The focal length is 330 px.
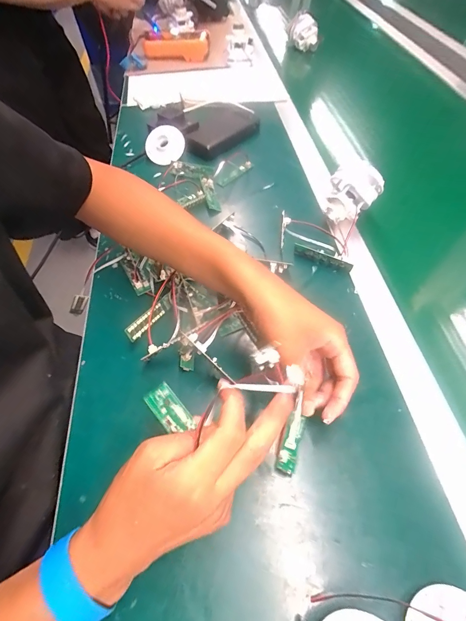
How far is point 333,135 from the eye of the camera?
38.00 inches

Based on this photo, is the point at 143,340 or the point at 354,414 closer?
the point at 354,414

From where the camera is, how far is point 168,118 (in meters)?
0.60

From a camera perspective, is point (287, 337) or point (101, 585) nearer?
point (101, 585)

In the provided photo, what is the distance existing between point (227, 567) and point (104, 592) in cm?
9.9

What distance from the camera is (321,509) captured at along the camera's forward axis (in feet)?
0.94

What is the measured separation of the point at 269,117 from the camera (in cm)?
63.5

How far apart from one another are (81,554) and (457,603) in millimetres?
253

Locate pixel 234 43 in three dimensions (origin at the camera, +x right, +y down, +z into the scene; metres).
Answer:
(0.002, -0.594, 0.732)

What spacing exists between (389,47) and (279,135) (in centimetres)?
41.4

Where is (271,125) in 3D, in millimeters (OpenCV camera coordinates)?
(73, -348, 618)

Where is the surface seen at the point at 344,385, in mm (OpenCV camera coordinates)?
(97, 65, 286)

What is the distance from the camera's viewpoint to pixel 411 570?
0.852ft

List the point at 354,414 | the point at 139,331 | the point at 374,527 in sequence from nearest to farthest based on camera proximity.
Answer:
the point at 374,527 → the point at 354,414 → the point at 139,331

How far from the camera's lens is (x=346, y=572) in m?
0.26

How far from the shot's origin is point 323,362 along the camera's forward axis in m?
0.32

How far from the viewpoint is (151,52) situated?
85.1 centimetres

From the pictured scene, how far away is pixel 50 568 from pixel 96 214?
31.3 cm

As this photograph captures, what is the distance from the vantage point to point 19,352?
0.882 ft

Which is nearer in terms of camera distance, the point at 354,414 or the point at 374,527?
the point at 374,527

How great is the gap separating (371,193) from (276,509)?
0.41 m

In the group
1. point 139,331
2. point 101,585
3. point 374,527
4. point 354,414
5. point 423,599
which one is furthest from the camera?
point 139,331

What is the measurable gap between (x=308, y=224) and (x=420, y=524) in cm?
36.6
